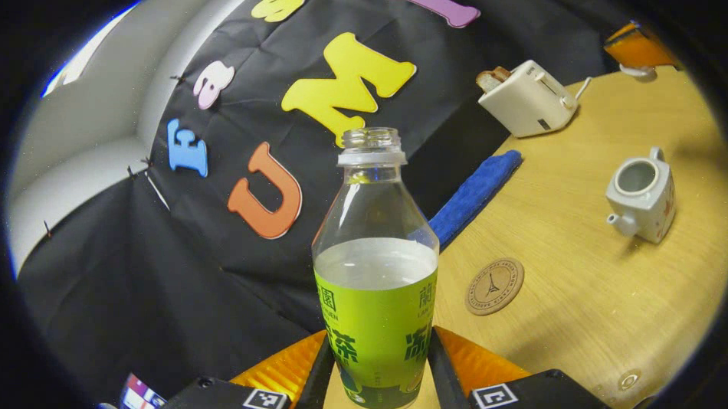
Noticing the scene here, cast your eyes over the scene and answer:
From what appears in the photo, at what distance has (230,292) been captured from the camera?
761mm

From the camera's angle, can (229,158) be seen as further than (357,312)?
Yes

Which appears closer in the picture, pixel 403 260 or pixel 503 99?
pixel 403 260

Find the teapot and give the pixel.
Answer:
[641, 191]

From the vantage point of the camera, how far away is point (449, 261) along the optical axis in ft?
1.305

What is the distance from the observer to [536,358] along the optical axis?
0.415 ft

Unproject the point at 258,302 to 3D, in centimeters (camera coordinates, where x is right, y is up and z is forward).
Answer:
(-40.0, -39.9, 78.3)

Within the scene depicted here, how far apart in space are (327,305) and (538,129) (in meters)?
0.535

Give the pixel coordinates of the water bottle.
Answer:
(376, 286)

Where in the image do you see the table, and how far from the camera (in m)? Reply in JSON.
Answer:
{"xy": [576, 309], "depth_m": 0.130}

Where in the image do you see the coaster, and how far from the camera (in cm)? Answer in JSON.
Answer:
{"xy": [494, 286], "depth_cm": 25.2}

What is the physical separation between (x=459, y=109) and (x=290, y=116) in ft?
1.538

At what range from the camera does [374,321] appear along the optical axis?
88 millimetres

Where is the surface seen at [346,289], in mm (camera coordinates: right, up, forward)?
(-7, -37, 89)

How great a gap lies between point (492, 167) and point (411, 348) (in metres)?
0.492

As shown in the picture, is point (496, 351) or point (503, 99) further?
point (503, 99)

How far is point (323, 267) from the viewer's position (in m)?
0.095

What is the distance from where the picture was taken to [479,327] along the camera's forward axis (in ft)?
0.717

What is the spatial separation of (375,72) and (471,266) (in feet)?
1.920

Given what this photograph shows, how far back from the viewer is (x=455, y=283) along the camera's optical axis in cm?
33.0

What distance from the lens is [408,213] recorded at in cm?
10.0
